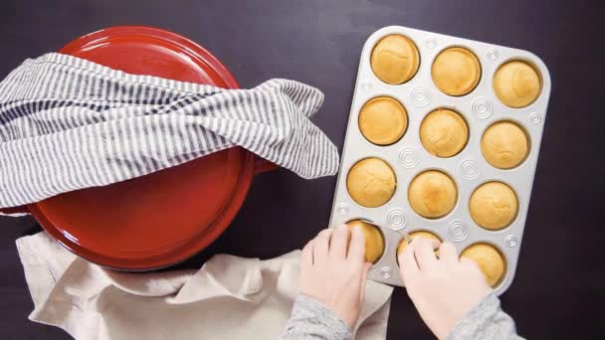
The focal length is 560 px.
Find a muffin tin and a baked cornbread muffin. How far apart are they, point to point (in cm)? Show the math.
Muffin tin: pixel (454, 165), depth ≈ 82.1 cm
Baked cornbread muffin: pixel (371, 182), depth ≈ 80.7 cm
Difference in the image plane ≈ 12.6 cm
Depth difference = 82.1 − 80.7 = 1.4 cm
Distance = √(difference in the image plane² + depth difference²) = √(12.6² + 1.4²) = 12.7 cm
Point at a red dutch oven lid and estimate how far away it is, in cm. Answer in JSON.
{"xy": [161, 195], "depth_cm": 66.5}
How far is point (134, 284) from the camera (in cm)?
77.8
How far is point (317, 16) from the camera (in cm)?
90.4
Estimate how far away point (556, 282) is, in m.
0.949
